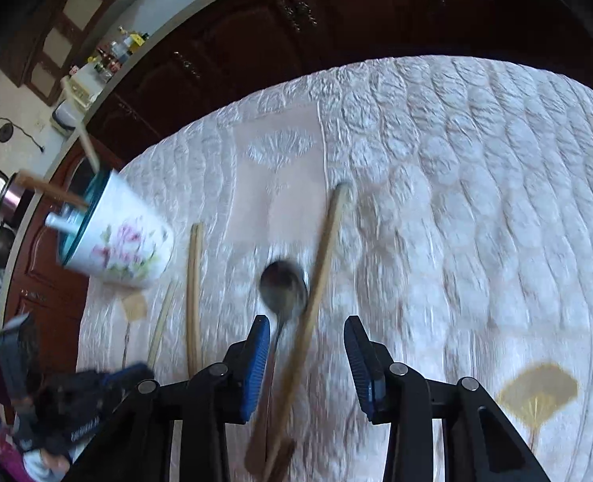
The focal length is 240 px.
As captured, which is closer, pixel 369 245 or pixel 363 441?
pixel 363 441

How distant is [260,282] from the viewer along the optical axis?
0.565ft

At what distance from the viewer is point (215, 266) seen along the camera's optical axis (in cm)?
21.1

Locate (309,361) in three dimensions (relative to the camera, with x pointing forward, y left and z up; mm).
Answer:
(139, -8, -75)

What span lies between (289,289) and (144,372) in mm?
171

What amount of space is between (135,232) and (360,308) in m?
0.220

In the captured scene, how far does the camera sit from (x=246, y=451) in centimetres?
12.1

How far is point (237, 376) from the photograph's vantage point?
2.95 inches

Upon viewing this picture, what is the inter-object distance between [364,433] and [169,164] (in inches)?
13.96

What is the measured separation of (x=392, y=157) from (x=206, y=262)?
0.612ft

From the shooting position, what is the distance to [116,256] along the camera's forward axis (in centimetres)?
19.4

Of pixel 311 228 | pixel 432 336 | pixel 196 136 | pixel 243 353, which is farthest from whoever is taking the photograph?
pixel 196 136

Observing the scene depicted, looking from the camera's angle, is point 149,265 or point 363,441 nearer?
point 363,441

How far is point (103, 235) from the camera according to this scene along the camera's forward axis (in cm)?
17.4

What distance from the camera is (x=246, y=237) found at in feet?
0.685

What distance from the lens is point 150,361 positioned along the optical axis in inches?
7.73

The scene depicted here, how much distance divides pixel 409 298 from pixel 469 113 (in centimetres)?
15.9

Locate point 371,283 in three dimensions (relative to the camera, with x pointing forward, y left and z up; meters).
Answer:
(0.146, -0.047, -0.026)

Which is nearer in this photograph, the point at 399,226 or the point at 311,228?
the point at 399,226

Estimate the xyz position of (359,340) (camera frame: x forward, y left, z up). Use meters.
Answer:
(0.095, -0.027, -0.042)

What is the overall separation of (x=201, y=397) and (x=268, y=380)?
0.093 metres

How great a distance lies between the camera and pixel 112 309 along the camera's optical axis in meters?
0.264

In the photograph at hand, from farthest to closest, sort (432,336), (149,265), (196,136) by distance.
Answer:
(196,136), (149,265), (432,336)
